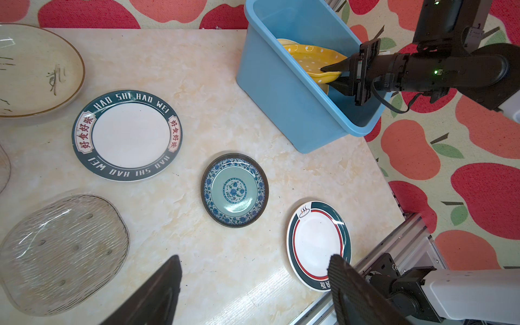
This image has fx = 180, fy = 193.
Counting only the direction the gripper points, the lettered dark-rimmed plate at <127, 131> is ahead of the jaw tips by 0.293 metres.
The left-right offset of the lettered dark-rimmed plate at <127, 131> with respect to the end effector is 0.255 metres to the left.
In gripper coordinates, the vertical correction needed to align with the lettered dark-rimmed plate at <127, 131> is 0.029 metres down.
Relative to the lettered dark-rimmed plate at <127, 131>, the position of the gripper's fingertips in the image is lower.
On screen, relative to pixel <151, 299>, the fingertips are higher.
